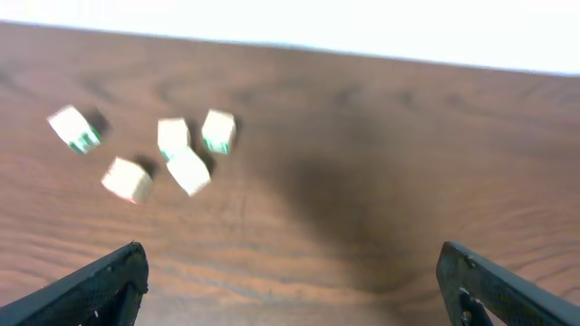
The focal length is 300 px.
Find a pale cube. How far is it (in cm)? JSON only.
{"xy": [172, 128], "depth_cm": 34.3}
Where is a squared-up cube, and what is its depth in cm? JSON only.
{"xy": [77, 134], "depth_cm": 32.6}
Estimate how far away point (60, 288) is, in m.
0.063
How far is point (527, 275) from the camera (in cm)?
32.9
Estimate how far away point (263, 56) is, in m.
0.437
